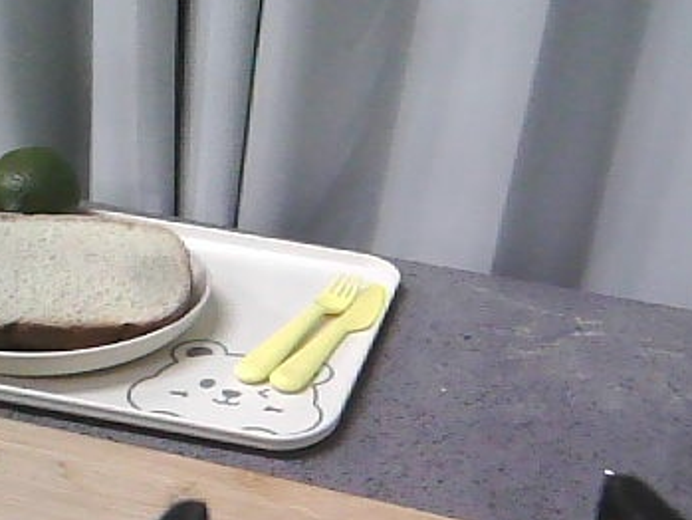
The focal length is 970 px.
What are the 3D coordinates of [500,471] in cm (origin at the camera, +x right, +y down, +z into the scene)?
(8.5, 11.7, 53.1)

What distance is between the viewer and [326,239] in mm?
849

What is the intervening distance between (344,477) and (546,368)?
7.47 inches

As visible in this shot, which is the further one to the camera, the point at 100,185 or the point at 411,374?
the point at 100,185

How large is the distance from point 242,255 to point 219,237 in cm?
2.6

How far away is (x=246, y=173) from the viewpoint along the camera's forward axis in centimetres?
81.1

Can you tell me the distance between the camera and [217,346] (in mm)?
629

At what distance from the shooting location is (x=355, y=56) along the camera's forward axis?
2.568ft

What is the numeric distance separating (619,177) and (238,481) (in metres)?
0.424

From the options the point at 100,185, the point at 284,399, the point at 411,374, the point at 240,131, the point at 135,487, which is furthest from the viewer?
the point at 100,185

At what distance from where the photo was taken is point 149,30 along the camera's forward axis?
0.771 m

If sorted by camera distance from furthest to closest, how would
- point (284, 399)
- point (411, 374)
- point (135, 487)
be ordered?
point (411, 374)
point (284, 399)
point (135, 487)

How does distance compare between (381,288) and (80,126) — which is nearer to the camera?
(381,288)

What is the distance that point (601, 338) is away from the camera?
2.255ft

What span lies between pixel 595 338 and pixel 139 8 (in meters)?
0.421

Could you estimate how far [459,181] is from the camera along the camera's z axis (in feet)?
2.585

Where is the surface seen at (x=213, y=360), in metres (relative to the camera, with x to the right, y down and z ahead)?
(-0.083, 0.063, 0.612)

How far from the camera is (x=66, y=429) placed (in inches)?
21.19

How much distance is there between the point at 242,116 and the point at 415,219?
165 mm

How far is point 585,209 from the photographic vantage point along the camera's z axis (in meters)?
0.779

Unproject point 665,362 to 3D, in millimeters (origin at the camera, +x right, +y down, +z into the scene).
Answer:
(220, 70, 663)

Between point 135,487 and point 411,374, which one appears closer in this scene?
point 135,487

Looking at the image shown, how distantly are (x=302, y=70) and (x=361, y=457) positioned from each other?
0.350 metres
